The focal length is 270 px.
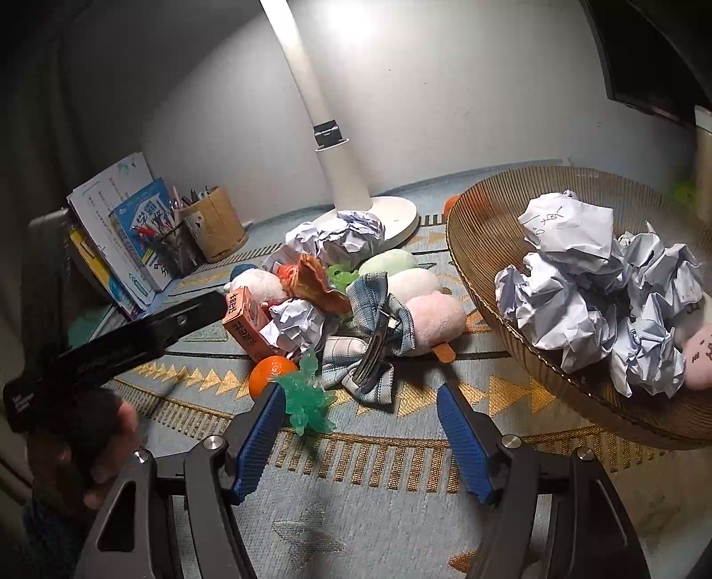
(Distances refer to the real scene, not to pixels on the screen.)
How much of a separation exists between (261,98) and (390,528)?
0.519m

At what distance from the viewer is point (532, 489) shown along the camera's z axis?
47mm

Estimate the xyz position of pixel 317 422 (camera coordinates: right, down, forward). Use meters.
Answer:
(-0.026, 0.066, 0.158)

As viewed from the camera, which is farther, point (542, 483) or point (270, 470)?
point (270, 470)

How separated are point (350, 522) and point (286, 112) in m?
0.482

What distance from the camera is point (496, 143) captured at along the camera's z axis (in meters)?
0.296

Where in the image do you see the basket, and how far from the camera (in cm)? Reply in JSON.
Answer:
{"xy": [481, 250], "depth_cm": 18.0}

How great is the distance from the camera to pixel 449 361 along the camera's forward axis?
0.518ft

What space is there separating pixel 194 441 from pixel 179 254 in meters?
0.416

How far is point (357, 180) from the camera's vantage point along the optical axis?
0.325 meters

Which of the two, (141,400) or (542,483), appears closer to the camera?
(542,483)

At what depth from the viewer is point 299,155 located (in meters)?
0.378

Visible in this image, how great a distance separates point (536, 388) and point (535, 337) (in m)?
0.032

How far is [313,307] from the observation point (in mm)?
194

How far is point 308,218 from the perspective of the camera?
43.8cm

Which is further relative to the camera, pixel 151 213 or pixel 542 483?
pixel 151 213

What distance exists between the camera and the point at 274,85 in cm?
29.2

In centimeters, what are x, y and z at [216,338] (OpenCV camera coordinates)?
(-15.8, 2.6, 27.5)
